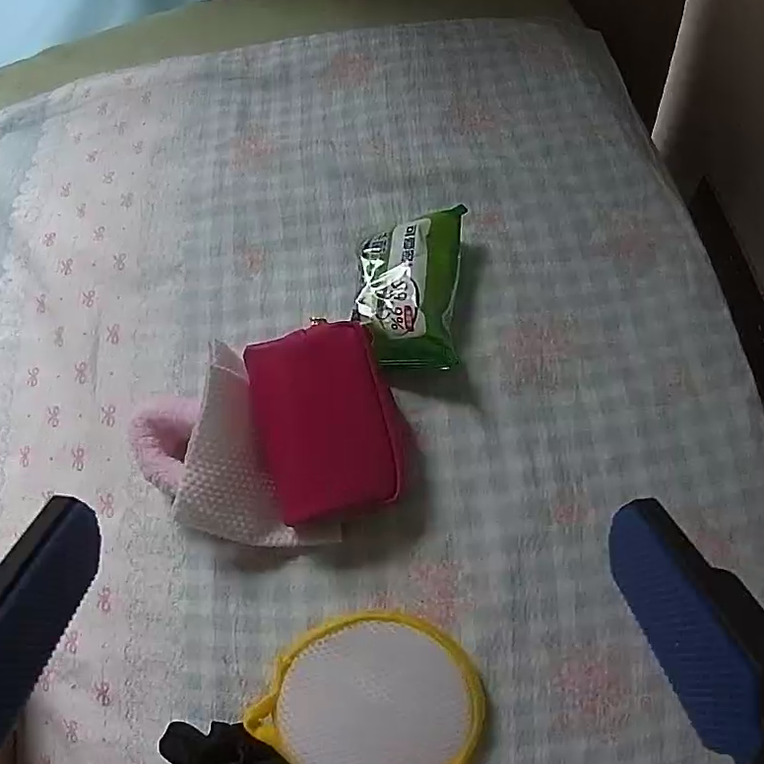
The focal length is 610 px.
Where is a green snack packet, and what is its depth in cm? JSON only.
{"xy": [412, 261], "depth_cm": 34.7}
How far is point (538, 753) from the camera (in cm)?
24.8
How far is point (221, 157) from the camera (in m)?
0.470
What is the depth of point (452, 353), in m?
0.331
